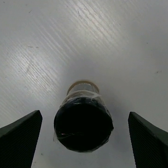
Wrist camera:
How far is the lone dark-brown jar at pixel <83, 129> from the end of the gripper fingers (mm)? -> approx. 29 millimetres
